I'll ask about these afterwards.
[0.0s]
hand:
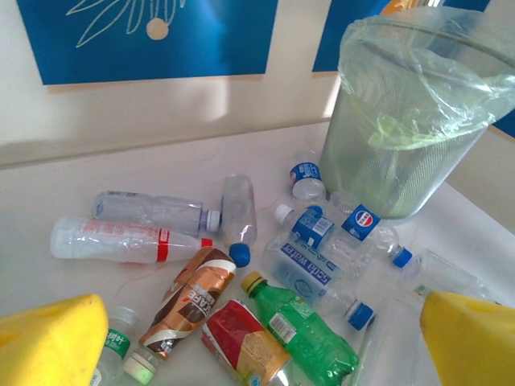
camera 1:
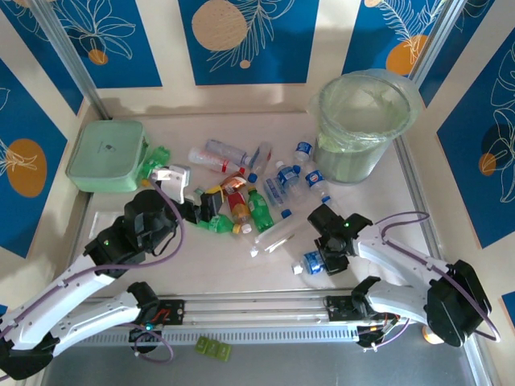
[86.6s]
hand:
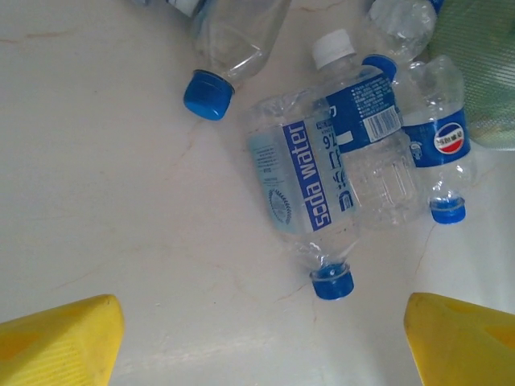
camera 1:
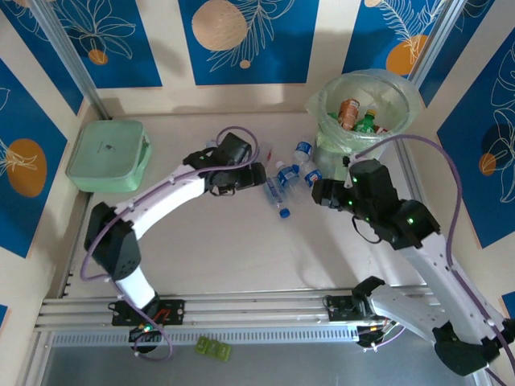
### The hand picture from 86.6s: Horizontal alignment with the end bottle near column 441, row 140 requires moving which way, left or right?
Right

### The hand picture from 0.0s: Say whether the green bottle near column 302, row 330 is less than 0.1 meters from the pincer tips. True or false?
False

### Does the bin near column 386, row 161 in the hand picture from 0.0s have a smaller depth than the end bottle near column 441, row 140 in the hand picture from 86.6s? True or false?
False

